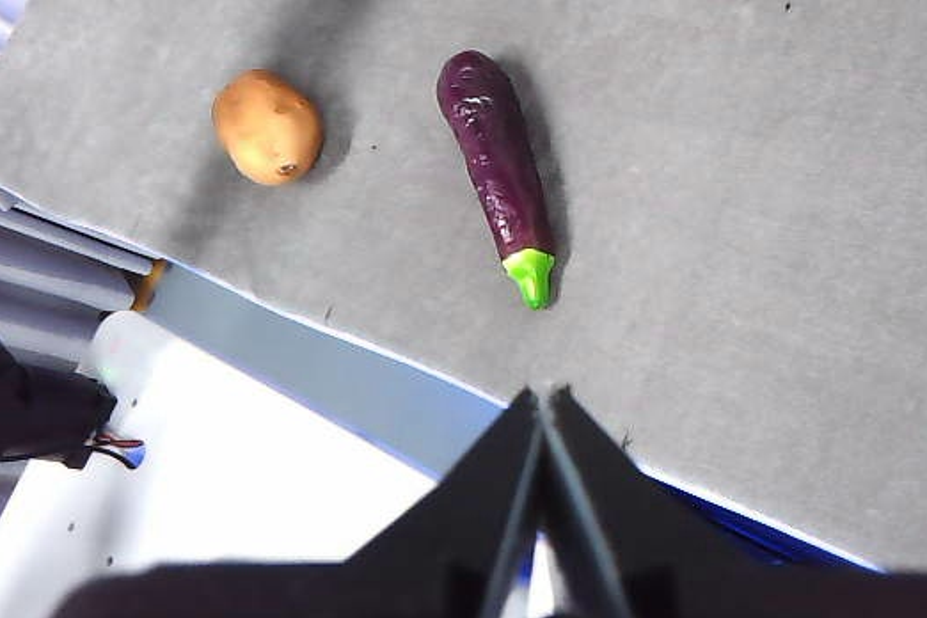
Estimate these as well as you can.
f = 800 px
the potato at (269, 128) forward offset from the jaw tips along the approach axis: 0.393 meters
the eggplant at (498, 169) forward offset from the jaw tips along the approach axis: 0.318 meters
the potato at (269, 128) lateral offset from the gripper axis: Left: 0.179 meters
the eggplant at (498, 169) side relative to gripper (left/right): Left
